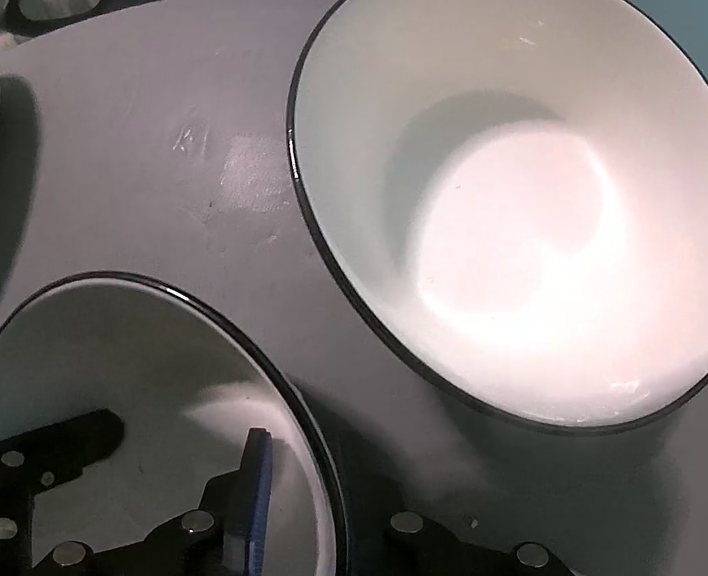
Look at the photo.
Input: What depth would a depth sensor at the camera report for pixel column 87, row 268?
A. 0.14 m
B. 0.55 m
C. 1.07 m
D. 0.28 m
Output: A.
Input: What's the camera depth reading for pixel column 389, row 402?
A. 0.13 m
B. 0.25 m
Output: A.
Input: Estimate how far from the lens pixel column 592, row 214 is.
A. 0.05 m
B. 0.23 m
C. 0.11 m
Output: C.
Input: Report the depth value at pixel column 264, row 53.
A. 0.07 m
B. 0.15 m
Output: B.
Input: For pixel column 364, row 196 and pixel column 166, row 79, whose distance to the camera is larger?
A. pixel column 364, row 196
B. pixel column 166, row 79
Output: B.
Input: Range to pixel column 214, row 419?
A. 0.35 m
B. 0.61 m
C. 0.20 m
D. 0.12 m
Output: D.
